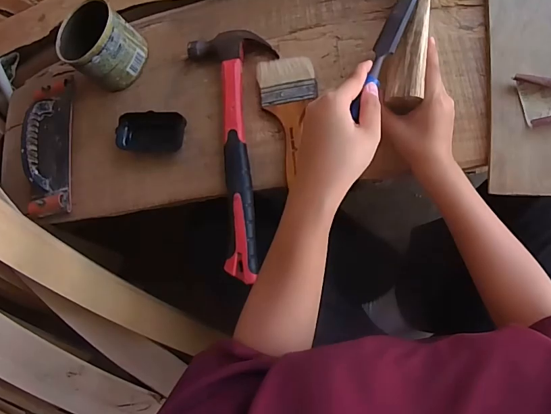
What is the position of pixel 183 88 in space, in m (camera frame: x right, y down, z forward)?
(-0.139, -0.165, 0.576)

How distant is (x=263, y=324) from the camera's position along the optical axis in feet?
1.295

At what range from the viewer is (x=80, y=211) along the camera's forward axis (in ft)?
1.967

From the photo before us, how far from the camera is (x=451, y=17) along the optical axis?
482mm

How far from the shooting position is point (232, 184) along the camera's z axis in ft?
1.684

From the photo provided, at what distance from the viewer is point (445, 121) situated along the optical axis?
0.419 metres

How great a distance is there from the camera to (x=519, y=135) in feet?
1.419

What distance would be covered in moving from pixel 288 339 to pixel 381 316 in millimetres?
291

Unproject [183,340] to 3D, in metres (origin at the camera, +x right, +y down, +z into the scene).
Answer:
(-0.177, 0.239, 0.720)

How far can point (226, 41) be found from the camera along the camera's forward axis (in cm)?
53.8

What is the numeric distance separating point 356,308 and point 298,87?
1.167 feet

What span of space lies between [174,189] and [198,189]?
38mm

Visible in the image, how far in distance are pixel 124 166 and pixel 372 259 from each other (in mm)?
429

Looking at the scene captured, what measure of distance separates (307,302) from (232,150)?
21.9 centimetres

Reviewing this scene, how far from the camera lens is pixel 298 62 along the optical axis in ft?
1.707

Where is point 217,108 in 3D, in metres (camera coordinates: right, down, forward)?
(-0.081, -0.129, 0.546)

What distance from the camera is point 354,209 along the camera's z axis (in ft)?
2.476

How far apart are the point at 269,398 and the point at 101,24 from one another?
19.10 inches
